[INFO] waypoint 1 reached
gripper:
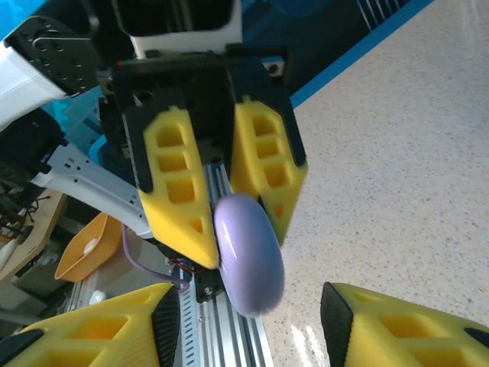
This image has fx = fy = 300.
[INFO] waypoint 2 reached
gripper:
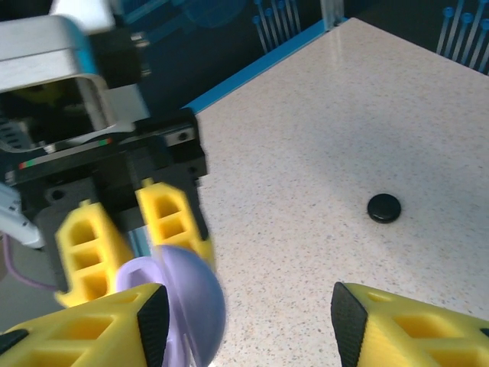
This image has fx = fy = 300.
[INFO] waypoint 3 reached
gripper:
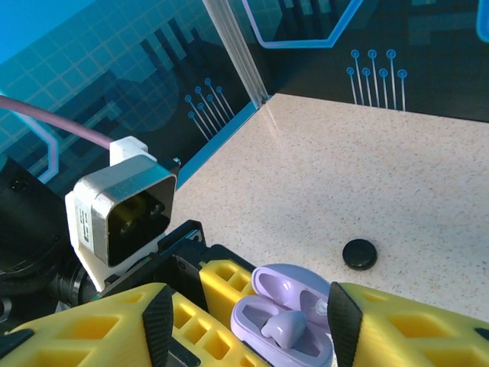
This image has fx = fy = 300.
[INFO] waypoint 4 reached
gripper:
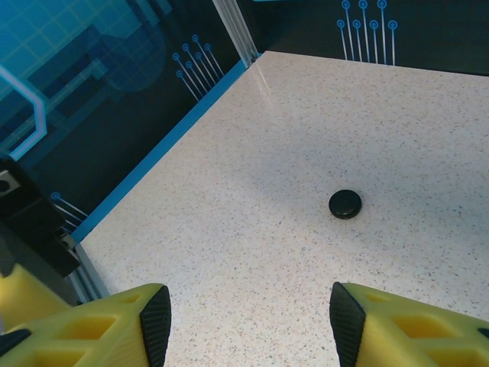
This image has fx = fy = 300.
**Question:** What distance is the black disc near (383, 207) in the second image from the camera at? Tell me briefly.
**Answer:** Maybe 45.2 cm.

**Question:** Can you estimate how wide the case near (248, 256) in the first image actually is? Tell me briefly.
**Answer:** 2.1 cm

